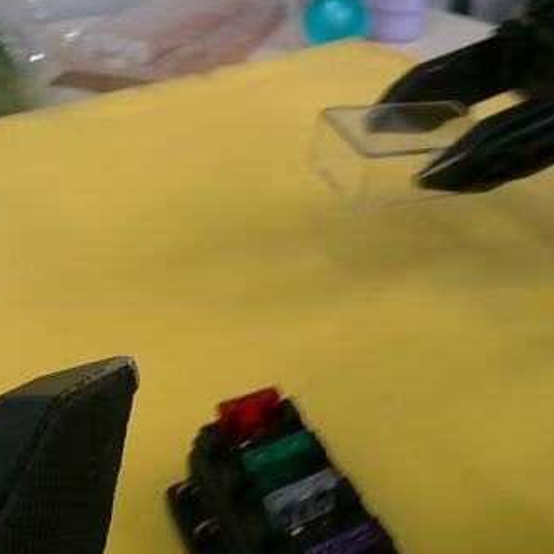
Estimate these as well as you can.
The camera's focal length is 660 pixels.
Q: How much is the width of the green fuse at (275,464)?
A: 11 mm
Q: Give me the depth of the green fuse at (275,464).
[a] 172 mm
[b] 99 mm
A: a
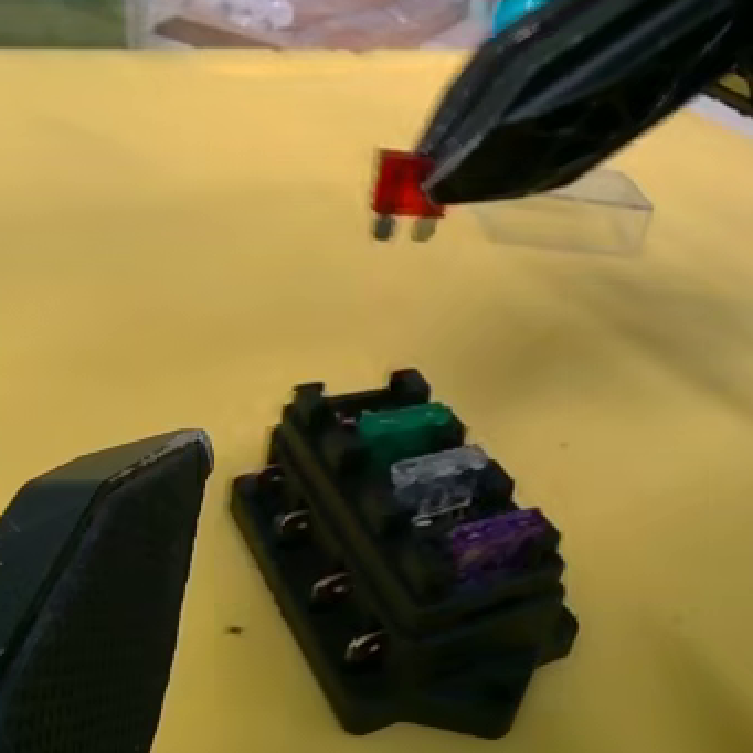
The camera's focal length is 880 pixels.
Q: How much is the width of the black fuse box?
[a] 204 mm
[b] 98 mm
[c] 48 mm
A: c
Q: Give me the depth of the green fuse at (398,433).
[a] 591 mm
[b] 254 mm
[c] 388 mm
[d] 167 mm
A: d
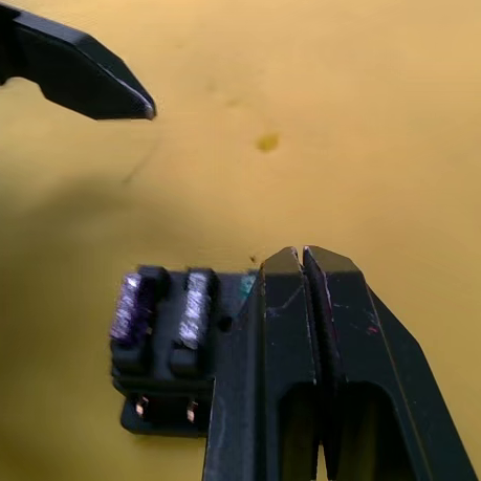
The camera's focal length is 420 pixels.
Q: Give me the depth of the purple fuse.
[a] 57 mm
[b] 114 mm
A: b
